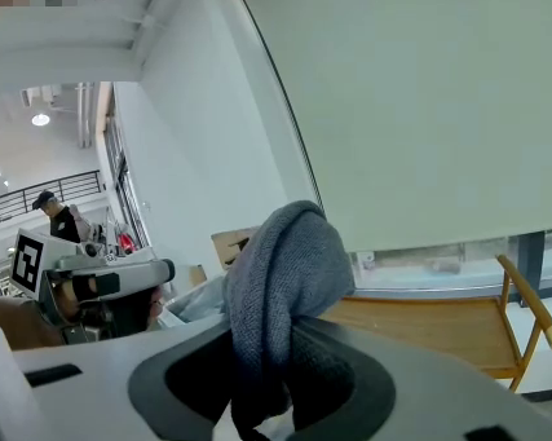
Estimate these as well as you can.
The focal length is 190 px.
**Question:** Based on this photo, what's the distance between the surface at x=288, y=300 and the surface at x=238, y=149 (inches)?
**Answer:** 36.3

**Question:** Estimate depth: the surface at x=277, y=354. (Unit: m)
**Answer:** 0.081

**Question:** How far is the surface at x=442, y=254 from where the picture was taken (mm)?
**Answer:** 919

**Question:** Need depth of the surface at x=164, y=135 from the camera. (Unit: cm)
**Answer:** 137.6

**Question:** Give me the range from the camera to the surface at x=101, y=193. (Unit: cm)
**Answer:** 509.2

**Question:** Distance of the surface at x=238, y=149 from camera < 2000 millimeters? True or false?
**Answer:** true

